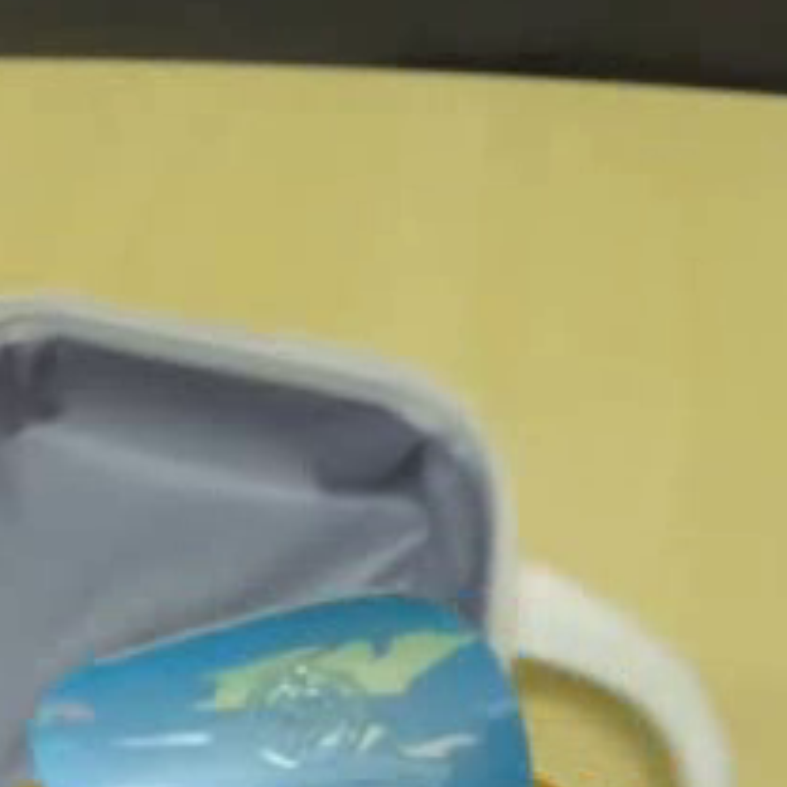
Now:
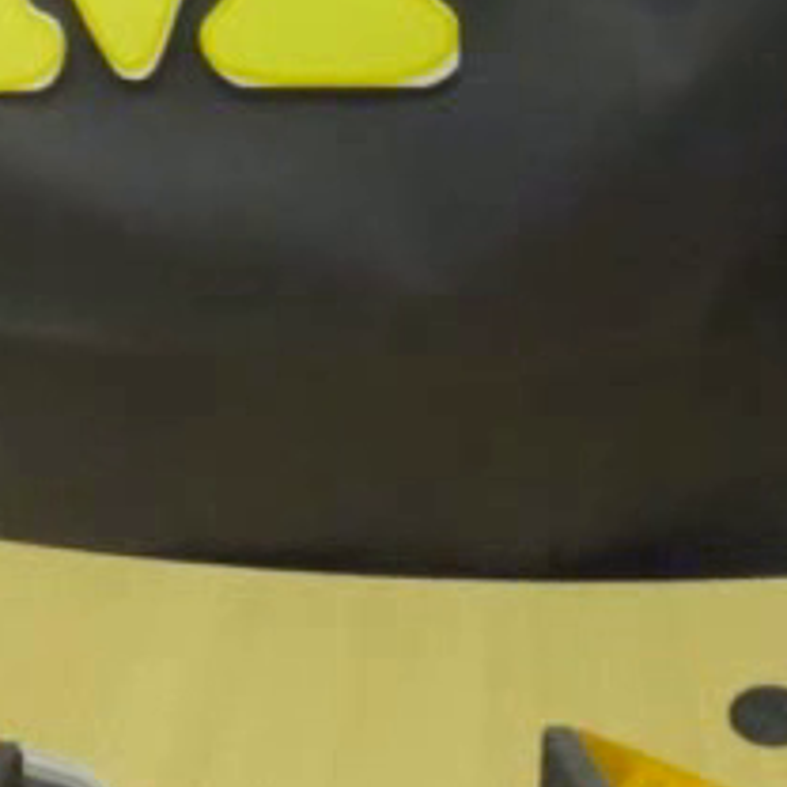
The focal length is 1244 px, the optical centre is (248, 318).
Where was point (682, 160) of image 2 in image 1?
out of view
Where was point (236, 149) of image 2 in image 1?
out of view
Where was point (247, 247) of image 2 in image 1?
out of view
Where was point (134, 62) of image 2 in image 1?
out of view
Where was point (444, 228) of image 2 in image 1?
out of view
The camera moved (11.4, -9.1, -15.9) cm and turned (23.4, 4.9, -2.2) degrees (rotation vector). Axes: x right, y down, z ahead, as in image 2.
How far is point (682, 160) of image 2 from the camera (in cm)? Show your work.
In image 1: out of view, so can't triangulate
Depth ≈ 68.9 cm
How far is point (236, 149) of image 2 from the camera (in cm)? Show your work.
In image 1: out of view, so can't triangulate
Depth ≈ 75.5 cm
